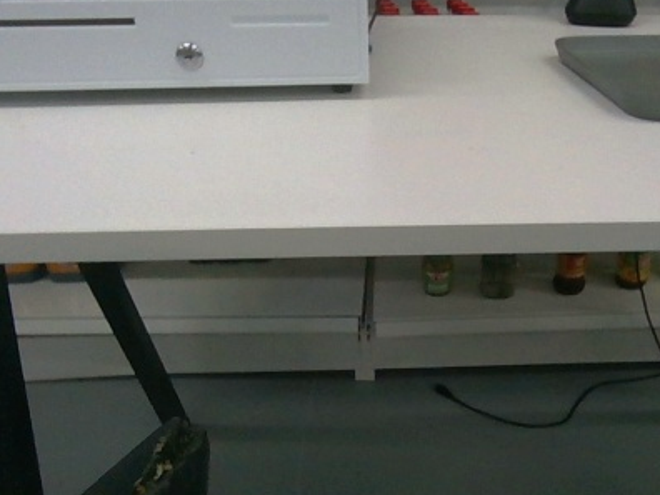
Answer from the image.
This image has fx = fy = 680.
1. Give me the range from the camera to the point at <557, 170>. (Unit: cm) Number only.
45.8
2. From this vantage point, how far off is the point at <214, 40>? (Unit: cm) Number only.
58.7
3. Of the two, the point at <549, 295> and the point at <560, 84>, which one is farther back?
point at <549, 295>
4. Which is the more distant of the point at <215, 147> and the point at <314, 194>?
point at <215, 147>
5. how far away is the point at <24, 34> from the camera in this shot
(Unit: cm) Number only.
59.4
6. I need the actual distance from the point at <314, 194> to the point at <214, 40>, not the on-screen one. (Unit: cm) Number only.
21.9
